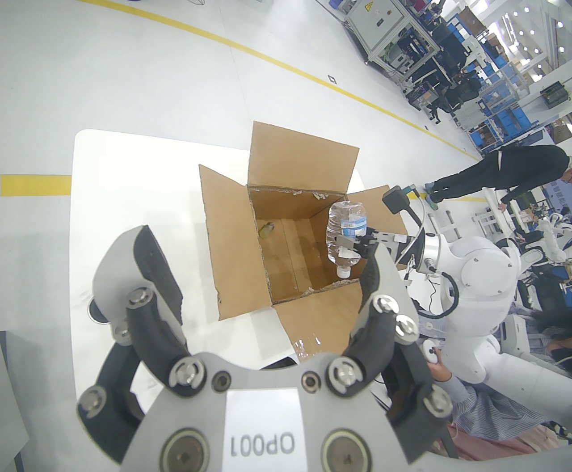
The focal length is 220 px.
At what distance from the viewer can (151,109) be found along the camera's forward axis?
123.7 centimetres

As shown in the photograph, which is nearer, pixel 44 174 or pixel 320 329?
pixel 320 329

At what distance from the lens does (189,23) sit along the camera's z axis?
5.496ft

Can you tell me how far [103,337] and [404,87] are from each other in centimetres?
609.5

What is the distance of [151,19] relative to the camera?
1474 mm

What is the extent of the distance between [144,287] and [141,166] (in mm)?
509

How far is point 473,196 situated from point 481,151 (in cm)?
316.1

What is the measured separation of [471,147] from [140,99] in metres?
8.443

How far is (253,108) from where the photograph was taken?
5.626 feet

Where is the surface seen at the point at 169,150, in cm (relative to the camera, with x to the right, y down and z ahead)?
(-26.2, -21.1, 54.0)

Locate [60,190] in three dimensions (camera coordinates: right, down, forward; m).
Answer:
(-0.916, -0.186, 0.870)

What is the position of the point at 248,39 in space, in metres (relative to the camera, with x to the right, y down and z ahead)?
(-0.235, -1.922, 2.029)

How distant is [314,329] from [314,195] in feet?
1.031

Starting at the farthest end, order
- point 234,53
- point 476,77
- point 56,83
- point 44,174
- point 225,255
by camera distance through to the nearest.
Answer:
point 476,77 → point 234,53 → point 56,83 → point 44,174 → point 225,255

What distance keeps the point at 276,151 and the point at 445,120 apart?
7.693 metres

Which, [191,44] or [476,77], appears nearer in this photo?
[191,44]

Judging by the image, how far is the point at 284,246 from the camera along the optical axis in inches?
24.41

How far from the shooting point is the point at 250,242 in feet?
1.210

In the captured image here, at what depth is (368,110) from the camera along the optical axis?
299.1cm

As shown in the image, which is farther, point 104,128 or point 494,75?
point 494,75

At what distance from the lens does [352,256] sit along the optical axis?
0.450 meters

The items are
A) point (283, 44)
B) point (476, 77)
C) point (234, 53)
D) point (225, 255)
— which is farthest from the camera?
point (476, 77)

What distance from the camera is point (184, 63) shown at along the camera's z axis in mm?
1492
